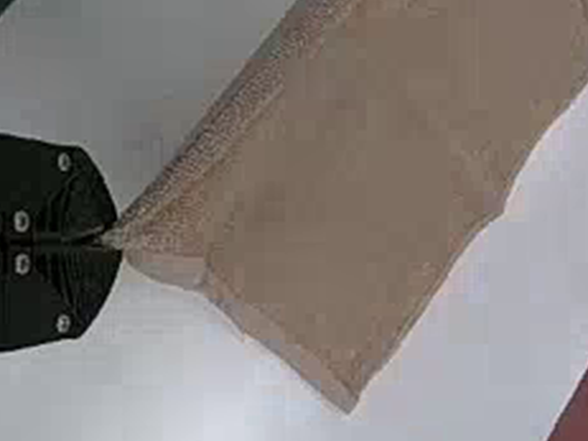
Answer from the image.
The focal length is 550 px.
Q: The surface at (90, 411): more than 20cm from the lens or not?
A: Yes
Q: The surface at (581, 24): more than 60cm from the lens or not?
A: No
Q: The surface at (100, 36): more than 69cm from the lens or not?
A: No
